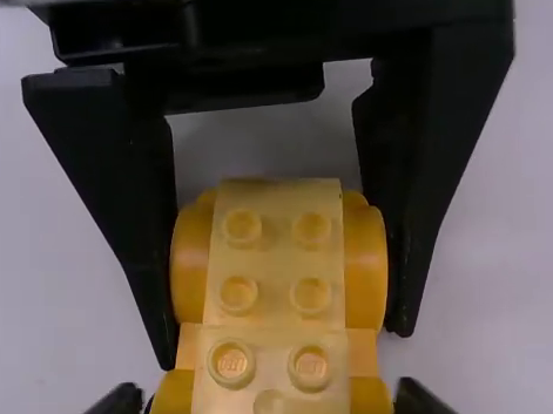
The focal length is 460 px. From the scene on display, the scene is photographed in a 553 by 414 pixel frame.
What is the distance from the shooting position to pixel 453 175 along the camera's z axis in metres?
0.103

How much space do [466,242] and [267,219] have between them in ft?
0.252

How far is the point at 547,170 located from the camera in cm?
16.1

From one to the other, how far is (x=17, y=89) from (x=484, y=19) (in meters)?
0.167

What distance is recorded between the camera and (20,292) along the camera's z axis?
0.462ft

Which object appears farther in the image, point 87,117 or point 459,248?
point 459,248

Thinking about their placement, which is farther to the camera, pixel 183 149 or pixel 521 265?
pixel 183 149

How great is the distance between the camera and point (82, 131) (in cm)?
9.0

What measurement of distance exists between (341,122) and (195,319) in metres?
0.095

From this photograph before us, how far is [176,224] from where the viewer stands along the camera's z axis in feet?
0.358

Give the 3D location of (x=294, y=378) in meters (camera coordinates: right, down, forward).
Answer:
(0.003, 0.033, 0.086)

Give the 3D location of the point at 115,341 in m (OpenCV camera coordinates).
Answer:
(-0.048, 0.040, 0.133)

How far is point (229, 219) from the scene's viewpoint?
10.5 cm

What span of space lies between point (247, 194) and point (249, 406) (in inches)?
1.91

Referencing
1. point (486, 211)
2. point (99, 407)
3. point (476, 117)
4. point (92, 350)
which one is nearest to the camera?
point (99, 407)

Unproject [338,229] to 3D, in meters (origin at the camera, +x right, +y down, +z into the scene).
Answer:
(0.014, 0.005, 0.105)

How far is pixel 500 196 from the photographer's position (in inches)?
6.15

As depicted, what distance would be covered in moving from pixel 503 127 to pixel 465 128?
0.272 feet

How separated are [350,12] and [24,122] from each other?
0.136 m

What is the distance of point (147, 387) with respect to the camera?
127 mm

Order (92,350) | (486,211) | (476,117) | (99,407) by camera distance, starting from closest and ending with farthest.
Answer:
(99,407) < (476,117) < (92,350) < (486,211)

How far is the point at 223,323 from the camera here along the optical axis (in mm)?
95

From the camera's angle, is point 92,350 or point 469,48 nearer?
point 469,48
